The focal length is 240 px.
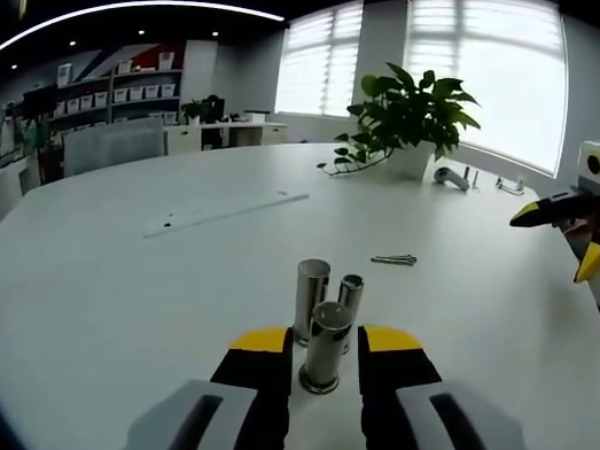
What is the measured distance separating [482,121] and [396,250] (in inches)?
85.09

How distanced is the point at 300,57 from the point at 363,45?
50.99 inches

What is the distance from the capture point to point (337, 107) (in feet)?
9.401

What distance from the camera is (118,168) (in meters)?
0.609

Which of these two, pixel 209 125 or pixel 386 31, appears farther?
pixel 209 125

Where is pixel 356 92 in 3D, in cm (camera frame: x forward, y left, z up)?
(251.9, -64.1, 157.9)

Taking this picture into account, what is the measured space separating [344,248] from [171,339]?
215mm

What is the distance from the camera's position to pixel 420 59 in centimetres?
181.8

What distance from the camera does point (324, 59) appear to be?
2.830m

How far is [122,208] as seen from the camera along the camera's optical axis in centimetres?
34.4

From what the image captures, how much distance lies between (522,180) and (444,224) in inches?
48.69

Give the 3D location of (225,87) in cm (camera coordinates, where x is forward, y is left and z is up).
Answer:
(452.4, 169.6, 296.9)

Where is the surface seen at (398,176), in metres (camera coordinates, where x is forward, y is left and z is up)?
(0.698, -0.305, 0.152)

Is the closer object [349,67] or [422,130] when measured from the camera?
[422,130]

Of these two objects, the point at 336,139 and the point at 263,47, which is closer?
the point at 336,139

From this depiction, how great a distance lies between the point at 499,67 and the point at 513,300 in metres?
2.341

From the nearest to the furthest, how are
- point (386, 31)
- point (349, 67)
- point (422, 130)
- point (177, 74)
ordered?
1. point (422, 130)
2. point (386, 31)
3. point (349, 67)
4. point (177, 74)

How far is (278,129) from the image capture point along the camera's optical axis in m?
3.020

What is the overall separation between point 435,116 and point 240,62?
17.669 feet

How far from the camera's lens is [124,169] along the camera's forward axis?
0.596 meters

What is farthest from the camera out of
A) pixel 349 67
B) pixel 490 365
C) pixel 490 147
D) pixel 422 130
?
pixel 349 67

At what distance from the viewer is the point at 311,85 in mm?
3127

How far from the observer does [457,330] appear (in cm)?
16.6
